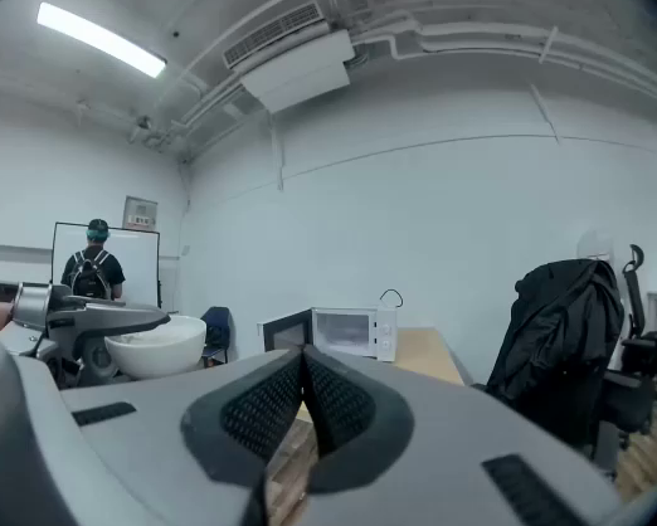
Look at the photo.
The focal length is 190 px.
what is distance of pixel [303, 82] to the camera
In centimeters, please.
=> Around 124.5 cm.
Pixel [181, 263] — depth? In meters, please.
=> Approximately 2.183 m.
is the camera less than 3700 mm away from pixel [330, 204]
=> Yes.
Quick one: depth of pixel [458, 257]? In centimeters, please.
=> Roughly 120.3 cm.
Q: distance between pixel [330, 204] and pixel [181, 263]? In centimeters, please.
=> 220.6 cm or so.
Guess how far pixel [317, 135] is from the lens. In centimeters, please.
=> It's roughly 157.9 cm from the lens.
